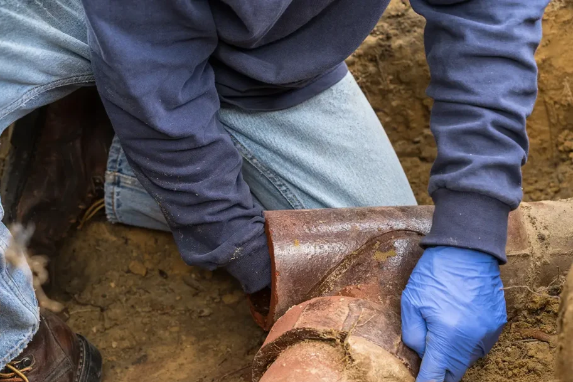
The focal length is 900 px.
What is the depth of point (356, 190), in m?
1.122
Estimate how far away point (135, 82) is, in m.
0.903
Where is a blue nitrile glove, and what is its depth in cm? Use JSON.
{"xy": [450, 318], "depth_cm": 87.8}
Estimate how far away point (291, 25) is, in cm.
97.6
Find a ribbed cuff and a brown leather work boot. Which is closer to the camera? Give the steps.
Ribbed cuff: at (469, 222), depth ≈ 88.6 cm
Brown leather work boot: at (56, 166), depth ≈ 117.5 cm
Compare the depths: 88.6 < 117.5
Closer: ribbed cuff
